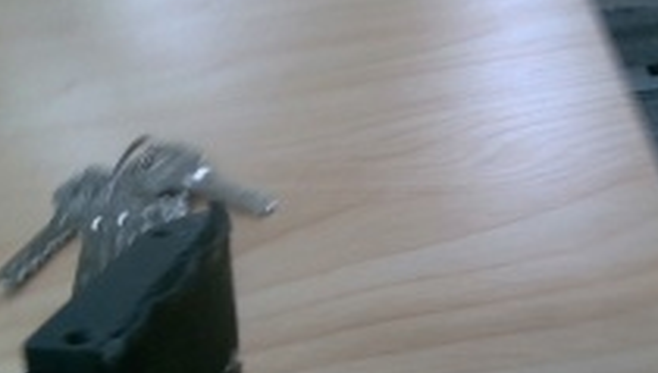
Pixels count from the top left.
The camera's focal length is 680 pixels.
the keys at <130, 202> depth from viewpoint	22.4 centimetres.
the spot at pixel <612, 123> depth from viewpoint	20.2 centimetres.
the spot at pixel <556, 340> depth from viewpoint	14.8 centimetres.
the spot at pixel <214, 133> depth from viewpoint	24.8 centimetres.
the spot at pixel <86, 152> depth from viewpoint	25.7 centimetres.
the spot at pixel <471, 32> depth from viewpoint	26.4 centimetres.
